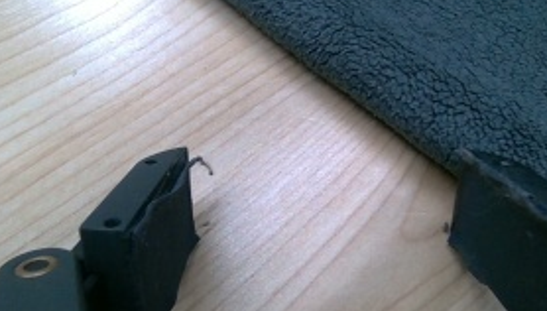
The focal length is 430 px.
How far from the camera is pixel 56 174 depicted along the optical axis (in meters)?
0.115

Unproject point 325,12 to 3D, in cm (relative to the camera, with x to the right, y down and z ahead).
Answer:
(1.6, -4.4, 13.4)

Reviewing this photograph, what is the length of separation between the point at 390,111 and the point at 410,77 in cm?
1.3

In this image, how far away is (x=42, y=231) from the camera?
107mm

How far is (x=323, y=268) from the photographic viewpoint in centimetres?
10.1

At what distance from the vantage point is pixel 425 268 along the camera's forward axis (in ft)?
0.331

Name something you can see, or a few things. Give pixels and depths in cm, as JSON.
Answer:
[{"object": "towel", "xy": [494, 26], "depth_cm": 13.6}]

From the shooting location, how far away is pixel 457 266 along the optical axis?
101 millimetres

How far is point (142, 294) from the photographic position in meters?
0.066

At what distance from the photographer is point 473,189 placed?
0.275 feet

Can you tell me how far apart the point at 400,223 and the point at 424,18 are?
69 mm

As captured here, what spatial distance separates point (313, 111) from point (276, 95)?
0.040 feet

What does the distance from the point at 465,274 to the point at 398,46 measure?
0.068 m

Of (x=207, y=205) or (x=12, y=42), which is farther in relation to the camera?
(x=12, y=42)

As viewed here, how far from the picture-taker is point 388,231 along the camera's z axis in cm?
10.6

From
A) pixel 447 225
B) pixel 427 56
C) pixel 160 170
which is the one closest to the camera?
pixel 160 170

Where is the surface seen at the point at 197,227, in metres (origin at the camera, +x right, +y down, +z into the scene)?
(-0.019, 0.018, 0.107)

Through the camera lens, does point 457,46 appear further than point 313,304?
Yes
